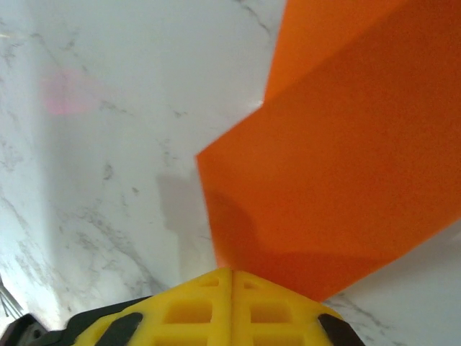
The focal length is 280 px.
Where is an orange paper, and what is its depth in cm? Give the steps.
Pixel: (338, 176)
Opposite edges: (329, 47), (329, 295)
Size in the image = 295 - 47 = 248 px
Real size ~ 6.6 cm
Distance = focal length * real size / size in the image = 280 * 6.6 / 248 = 7.5 cm
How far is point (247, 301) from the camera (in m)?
0.070
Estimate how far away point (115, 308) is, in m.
0.127
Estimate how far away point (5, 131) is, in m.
0.266
